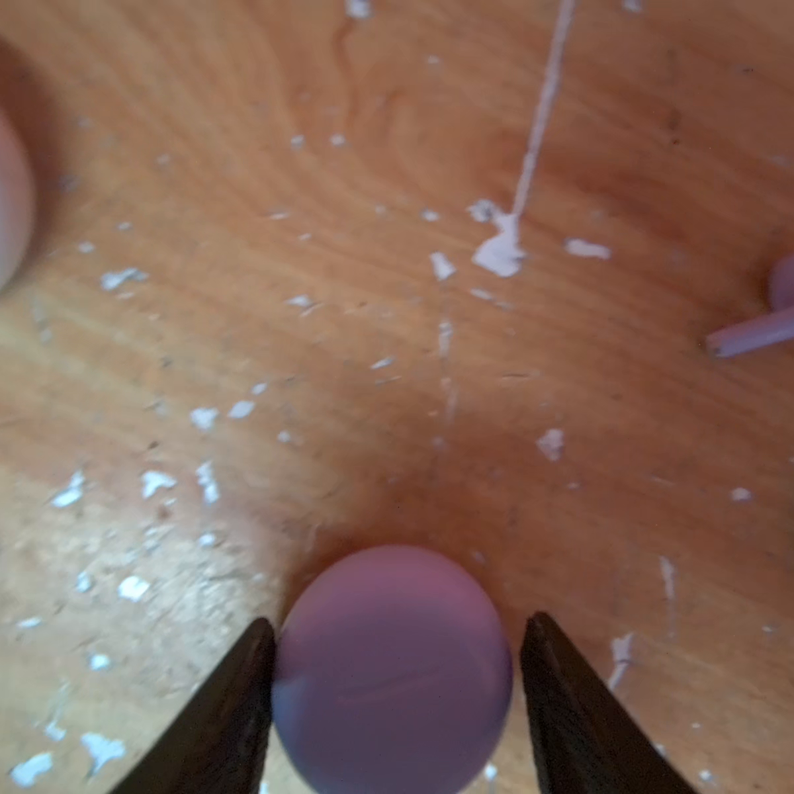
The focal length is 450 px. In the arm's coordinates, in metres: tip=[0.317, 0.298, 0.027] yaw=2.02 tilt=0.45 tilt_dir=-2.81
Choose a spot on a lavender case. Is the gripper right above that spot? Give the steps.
Lavender case: at (396, 673)
Spot straight below the gripper: (397, 638)
Error right in the picture ≈ 0.000 m
Error up in the picture ≈ 0.000 m
Picture right, in the arm's axes = (cos(yaw), sin(yaw)) = (cos(2.02), sin(2.02)) = (-0.434, 0.901)
Picture up, in the arm's axes = (-sin(yaw), cos(yaw)) = (-0.901, -0.434)
Move = error right × picture right + error up × picture up = 0.000 × (-0.434, 0.901) + 0.000 × (-0.901, -0.434) = (0.000, 0.000) m
Goal = tip + move = (0.317, 0.298) + (0.000, 0.000) = (0.317, 0.298) m
Distance to move = √(0.000² + 0.000²) = 0.000 m
Lined up (within 0.02 m)? 0.000 < 0.02, so yes
